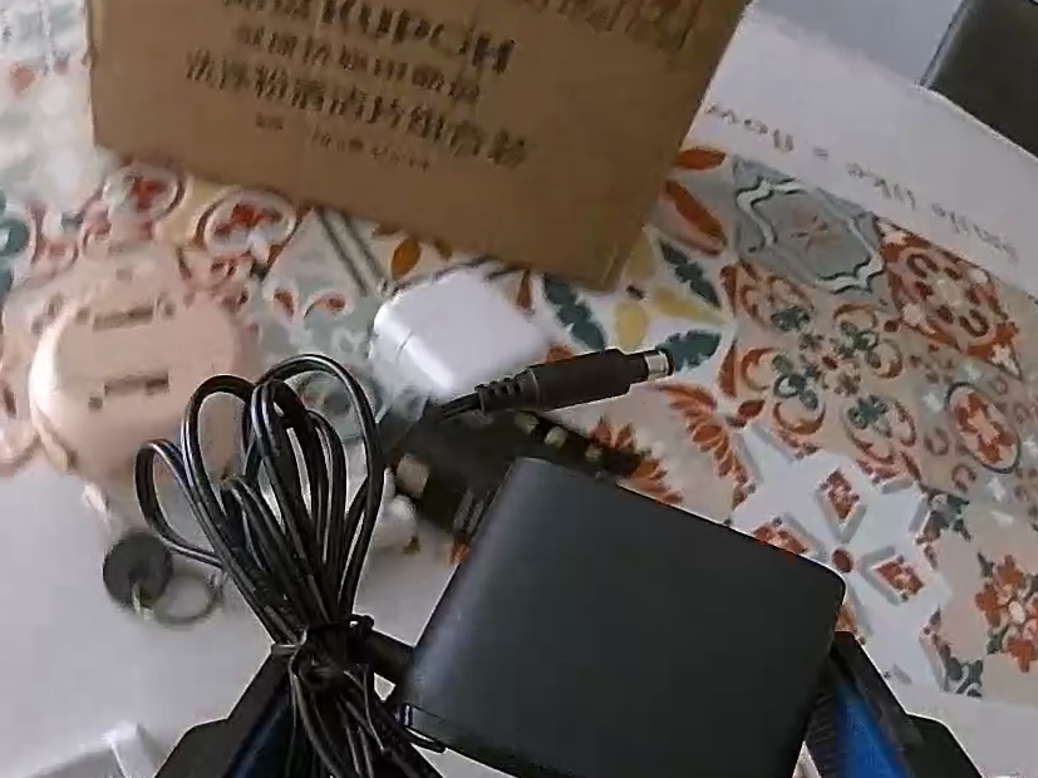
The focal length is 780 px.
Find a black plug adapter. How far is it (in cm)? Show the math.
Position in the image: (614, 648)
Edge pixels: (448, 585), (806, 725)
Size in the image = sqrt((806 - 448)**2 + (725 - 585)**2) = 384 px
Physical size ~ 5.1 cm
Depth = focal length * physical size / size in the image = 780 * 5.1 / 384 = 10.4 cm
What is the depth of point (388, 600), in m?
0.209
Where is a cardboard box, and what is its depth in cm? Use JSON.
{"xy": [426, 14], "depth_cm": 22.2}
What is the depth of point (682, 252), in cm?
33.9
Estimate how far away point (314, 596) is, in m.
0.103
